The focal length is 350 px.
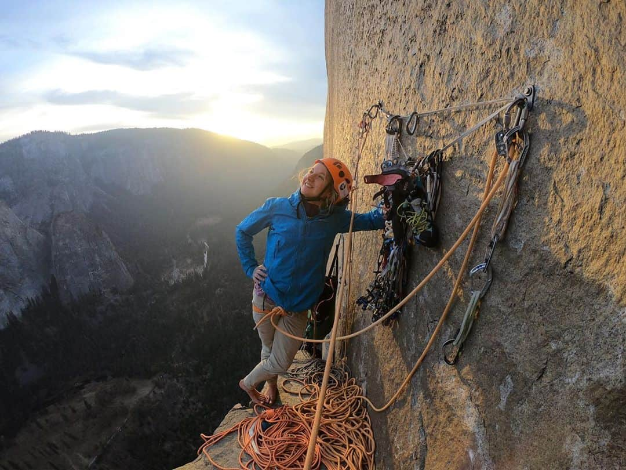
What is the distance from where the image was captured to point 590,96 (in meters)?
0.99

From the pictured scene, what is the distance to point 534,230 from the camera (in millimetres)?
1182

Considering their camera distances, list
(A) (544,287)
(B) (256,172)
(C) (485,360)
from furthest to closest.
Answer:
(B) (256,172) > (C) (485,360) > (A) (544,287)

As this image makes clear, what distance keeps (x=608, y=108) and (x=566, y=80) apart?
17cm

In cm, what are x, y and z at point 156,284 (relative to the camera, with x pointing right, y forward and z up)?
(-1462, 3253, -464)

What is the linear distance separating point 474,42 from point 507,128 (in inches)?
19.0

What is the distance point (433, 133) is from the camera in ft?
6.06

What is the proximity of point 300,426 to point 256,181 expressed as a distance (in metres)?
69.8

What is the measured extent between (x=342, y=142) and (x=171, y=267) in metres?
35.5

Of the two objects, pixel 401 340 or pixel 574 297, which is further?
pixel 401 340

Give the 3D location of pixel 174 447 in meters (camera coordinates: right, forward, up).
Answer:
(-5.53, 13.90, -8.47)

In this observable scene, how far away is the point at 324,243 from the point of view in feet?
7.51

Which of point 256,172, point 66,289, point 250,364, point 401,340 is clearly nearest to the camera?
point 401,340

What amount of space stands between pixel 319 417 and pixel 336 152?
5004mm

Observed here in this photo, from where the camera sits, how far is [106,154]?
5684 cm

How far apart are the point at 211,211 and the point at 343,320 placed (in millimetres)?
52466

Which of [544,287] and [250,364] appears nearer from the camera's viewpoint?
[544,287]

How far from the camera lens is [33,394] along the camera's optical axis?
21219 mm

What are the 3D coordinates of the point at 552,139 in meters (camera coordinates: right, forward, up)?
(0.77, 1.11, 0.31)

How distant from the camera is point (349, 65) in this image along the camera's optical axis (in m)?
4.45

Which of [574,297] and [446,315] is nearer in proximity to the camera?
[574,297]

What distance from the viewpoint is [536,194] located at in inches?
46.4

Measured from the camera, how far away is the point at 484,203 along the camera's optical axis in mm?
1318
